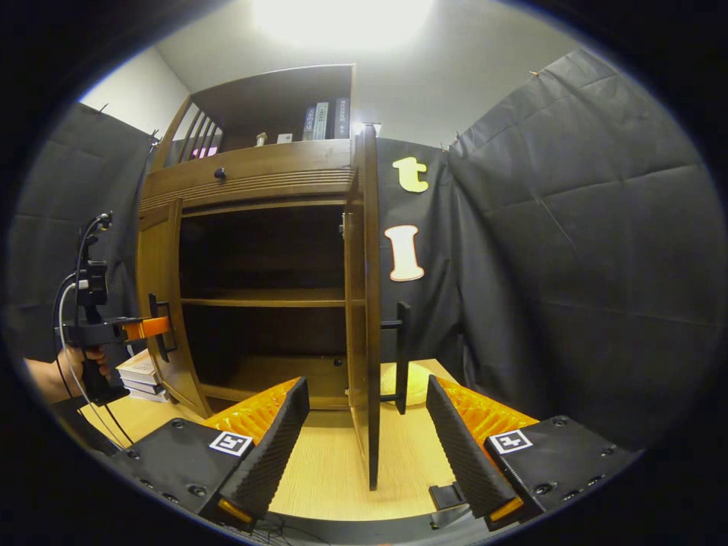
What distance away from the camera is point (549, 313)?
1.923 ft

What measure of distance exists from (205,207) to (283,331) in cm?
54.9

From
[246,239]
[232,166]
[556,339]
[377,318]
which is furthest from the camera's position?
[246,239]

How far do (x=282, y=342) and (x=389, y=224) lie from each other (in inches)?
33.58

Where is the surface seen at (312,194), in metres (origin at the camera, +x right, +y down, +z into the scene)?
(-0.099, -0.172, 0.444)

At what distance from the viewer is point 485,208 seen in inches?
36.81

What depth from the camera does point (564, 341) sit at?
509 millimetres

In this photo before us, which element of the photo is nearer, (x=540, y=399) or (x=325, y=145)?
(x=325, y=145)

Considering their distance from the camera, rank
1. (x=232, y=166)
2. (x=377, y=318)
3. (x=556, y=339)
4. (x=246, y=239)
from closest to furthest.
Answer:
1. (x=377, y=318)
2. (x=232, y=166)
3. (x=556, y=339)
4. (x=246, y=239)

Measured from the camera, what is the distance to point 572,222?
1.580ft

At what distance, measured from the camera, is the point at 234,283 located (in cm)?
73.5

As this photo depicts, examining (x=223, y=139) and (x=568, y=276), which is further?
(x=223, y=139)

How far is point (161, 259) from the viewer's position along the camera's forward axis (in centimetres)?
32.1

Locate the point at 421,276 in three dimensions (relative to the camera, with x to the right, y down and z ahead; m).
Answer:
(0.301, 0.020, 1.258)

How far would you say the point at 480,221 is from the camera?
101.4 cm

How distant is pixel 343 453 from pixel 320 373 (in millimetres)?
311

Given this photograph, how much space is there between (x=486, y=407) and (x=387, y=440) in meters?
0.537

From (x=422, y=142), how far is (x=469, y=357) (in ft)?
4.897

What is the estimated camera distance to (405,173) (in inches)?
52.10

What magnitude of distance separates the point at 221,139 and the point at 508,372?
1573 mm

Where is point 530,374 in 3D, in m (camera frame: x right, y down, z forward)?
(0.597, 0.409, 0.657)

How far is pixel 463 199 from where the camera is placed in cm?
116.2

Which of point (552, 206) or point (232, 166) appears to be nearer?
point (232, 166)
